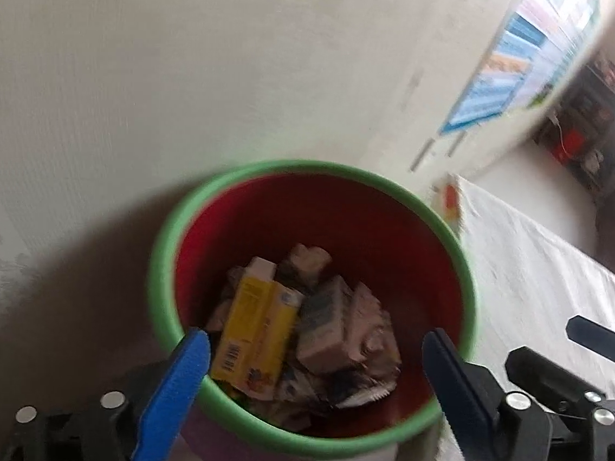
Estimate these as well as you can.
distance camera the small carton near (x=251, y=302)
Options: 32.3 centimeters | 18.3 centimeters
32.3 centimeters
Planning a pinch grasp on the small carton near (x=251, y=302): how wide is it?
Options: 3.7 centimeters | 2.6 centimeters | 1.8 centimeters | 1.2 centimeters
3.7 centimeters
